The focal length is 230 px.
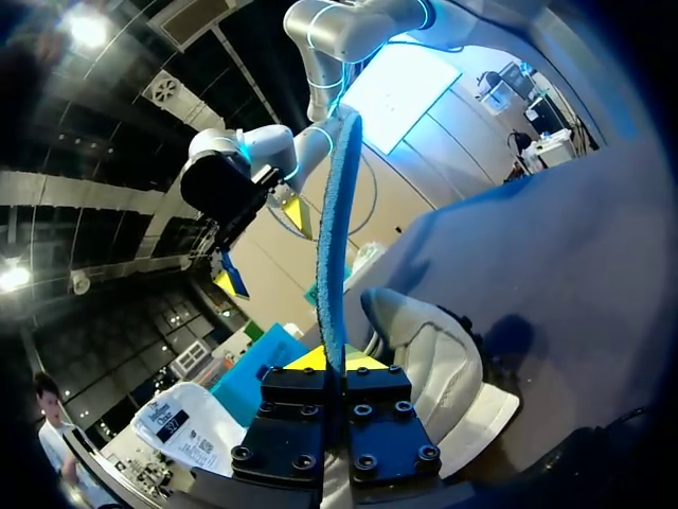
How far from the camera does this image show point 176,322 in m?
4.575

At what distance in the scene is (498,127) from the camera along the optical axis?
1.854 meters

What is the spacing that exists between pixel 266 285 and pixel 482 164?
2.657 metres

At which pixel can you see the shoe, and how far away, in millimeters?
[429, 355], 94 millimeters

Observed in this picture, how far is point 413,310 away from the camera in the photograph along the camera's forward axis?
0.108 metres

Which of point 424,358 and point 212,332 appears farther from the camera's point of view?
point 212,332

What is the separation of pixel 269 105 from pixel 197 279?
185.20 inches

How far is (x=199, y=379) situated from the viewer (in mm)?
2211

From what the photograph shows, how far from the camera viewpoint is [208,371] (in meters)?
2.361

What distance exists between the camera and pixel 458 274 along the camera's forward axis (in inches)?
11.81

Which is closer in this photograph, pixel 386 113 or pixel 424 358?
pixel 424 358

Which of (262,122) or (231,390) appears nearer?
(231,390)

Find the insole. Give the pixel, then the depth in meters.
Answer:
(336, 234), 0.087 meters

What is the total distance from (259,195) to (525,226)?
34.1cm

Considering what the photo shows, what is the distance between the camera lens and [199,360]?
2402 millimetres

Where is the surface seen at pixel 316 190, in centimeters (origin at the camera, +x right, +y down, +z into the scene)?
(-19.2, -64.0, 199.5)

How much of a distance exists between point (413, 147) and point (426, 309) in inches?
89.98

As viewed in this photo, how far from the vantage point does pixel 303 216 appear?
23.1cm

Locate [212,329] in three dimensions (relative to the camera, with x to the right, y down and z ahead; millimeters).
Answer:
(-3259, 1816, 5014)
